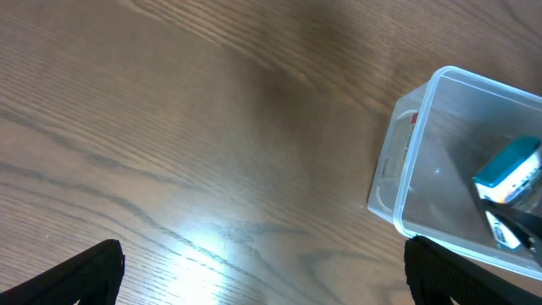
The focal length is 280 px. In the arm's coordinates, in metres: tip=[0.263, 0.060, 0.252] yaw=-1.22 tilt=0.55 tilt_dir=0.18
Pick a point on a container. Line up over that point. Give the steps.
Container: pixel (458, 119)
Where the gripper would land: (250, 195)
Offset right in the picture ≈ 0.294 m
Offset up in the picture ≈ 0.110 m
Picture right, in the arm's axes = (cos(yaw), sin(yaw)) = (cos(-1.22), sin(-1.22)) = (0.344, -0.939)
Picture up, in the arm's axes = (-sin(yaw), cos(yaw)) = (0.939, 0.344)
Move = offset right × picture right + offset up × picture up = 0.294 × (0.344, -0.939) + 0.110 × (0.939, 0.344) = (0.204, -0.238) m
New position = tip + move = (0.263, 0.060) + (0.204, -0.238) = (0.467, -0.178) m
Distance to move = √(0.204² + (-0.238)²) = 0.313 m
Lined up before moving (within 0.02 m)? 0.313 ≥ 0.02, so no
